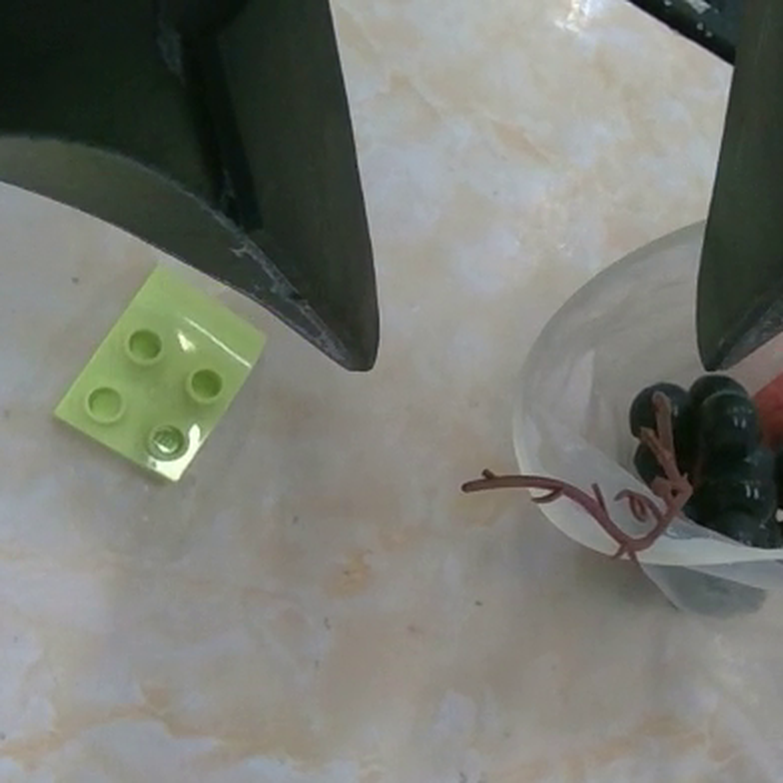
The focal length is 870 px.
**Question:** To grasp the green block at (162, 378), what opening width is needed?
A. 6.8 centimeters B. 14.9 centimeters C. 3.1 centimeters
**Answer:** C

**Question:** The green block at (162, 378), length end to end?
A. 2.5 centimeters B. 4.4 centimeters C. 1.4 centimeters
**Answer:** B

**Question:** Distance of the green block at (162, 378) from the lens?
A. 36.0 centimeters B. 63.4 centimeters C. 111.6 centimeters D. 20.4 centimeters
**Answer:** D

